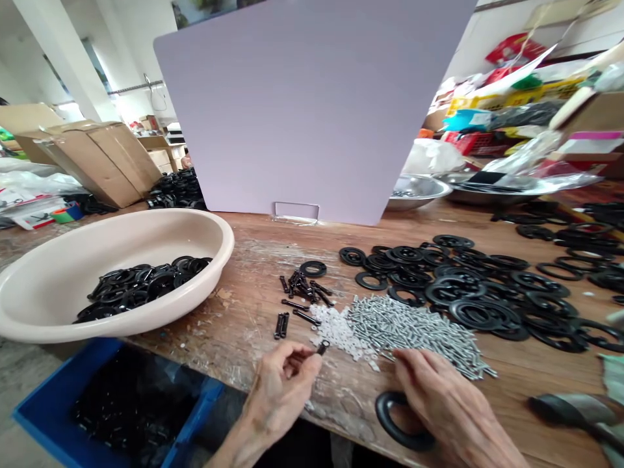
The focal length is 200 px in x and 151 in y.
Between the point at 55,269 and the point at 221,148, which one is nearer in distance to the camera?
the point at 55,269

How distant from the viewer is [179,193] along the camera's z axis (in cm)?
78.8

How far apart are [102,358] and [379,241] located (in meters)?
1.260

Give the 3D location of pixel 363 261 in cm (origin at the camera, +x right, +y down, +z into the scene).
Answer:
(10.9, 8.5, 53.3)

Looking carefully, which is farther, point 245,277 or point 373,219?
point 373,219

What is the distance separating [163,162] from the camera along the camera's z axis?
55.14 inches

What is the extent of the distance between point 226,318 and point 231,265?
0.556 feet

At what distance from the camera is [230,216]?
70.9 cm

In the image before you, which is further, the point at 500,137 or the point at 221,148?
the point at 500,137

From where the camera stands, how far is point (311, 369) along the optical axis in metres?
0.245

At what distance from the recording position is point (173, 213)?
1.374ft

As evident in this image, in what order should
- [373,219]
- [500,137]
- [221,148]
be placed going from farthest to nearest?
1. [500,137]
2. [373,219]
3. [221,148]

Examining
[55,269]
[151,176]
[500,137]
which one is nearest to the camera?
[55,269]

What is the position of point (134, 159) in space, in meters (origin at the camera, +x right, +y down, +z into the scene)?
(-0.726, -0.423, 0.669)

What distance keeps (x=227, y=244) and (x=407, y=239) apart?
512mm

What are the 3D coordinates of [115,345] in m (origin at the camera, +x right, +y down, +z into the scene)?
(-0.832, 0.651, 0.666)

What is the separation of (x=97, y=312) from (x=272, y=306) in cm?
32.7

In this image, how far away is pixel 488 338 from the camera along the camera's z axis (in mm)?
420

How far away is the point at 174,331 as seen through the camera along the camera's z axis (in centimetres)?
30.8

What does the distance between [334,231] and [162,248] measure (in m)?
0.514

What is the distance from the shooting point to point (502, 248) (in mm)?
672

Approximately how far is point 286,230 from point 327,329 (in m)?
0.375

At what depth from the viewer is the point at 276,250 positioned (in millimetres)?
549
